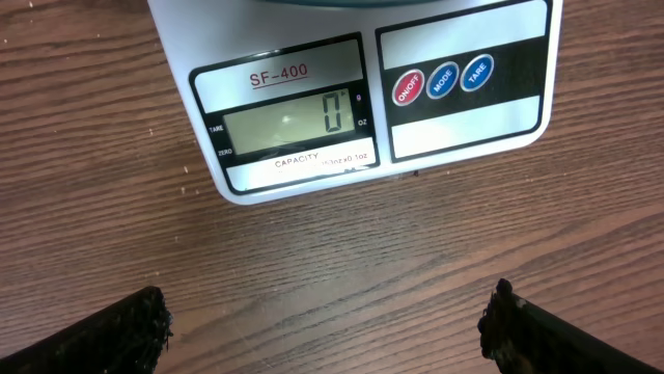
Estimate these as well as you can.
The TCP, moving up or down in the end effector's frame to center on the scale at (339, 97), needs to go 1.8 inches up.
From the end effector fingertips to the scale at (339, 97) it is 3.2 inches.
